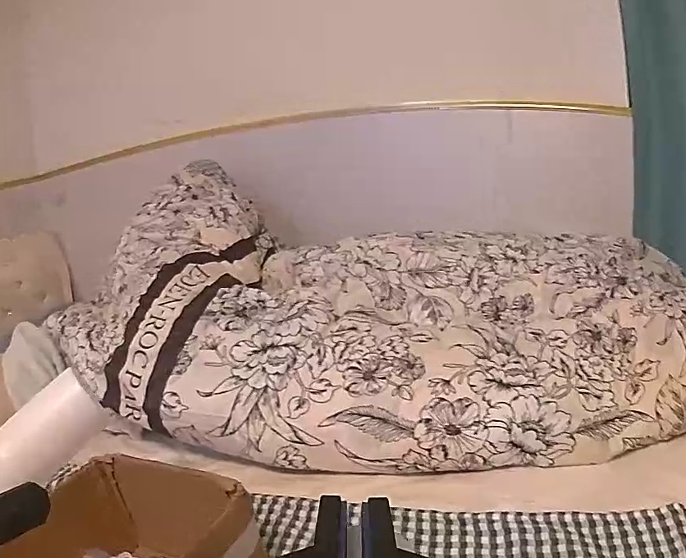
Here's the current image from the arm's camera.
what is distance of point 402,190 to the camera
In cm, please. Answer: 138.0 cm.
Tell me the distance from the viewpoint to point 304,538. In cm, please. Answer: Maybe 57.5 cm.
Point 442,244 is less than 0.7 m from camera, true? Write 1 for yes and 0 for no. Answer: 0
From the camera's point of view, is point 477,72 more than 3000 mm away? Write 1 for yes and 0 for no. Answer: 0
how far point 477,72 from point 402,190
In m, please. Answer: Around 0.393 m.
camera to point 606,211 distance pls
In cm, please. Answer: That's 121.4 cm.
